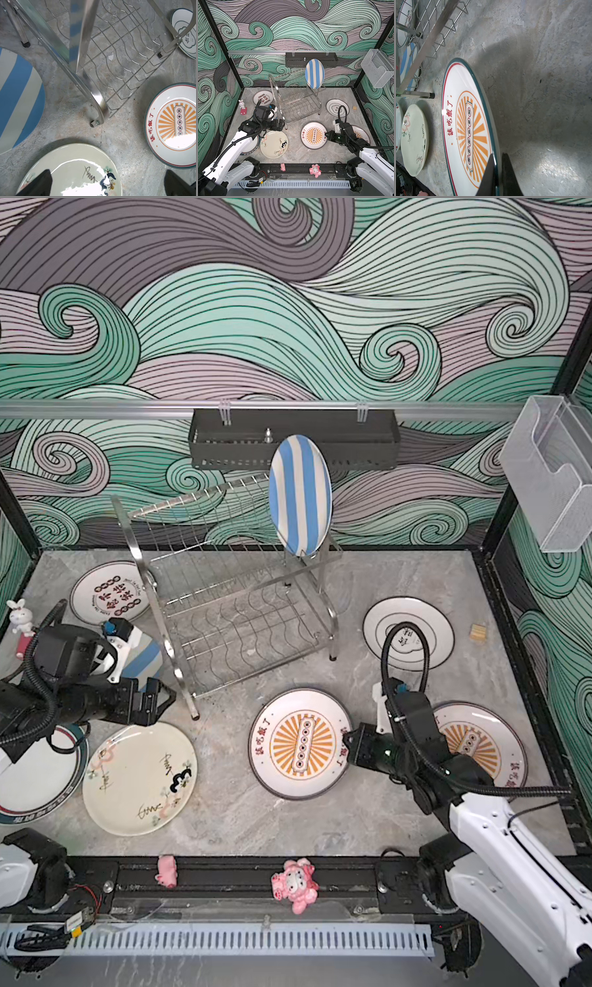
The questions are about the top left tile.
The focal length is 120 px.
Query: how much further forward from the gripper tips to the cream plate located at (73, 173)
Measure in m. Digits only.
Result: 0.100
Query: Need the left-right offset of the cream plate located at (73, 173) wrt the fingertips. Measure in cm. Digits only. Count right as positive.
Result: -7.0
